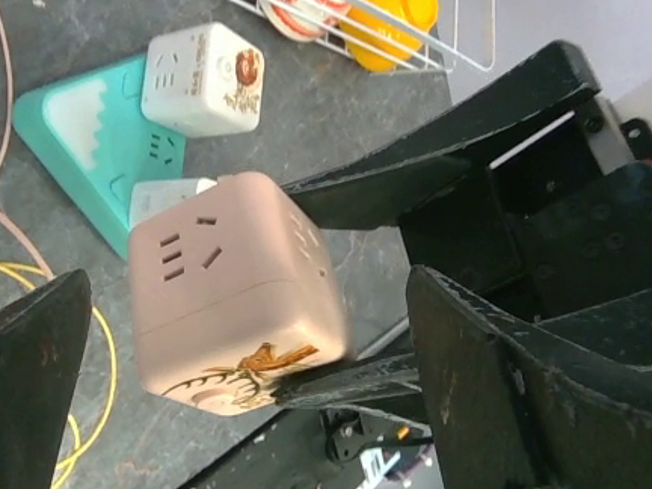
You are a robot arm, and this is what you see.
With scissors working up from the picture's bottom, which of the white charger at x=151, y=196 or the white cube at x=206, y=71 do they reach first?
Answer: The white charger
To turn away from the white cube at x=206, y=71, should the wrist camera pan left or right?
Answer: Right
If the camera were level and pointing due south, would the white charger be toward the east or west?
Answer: East
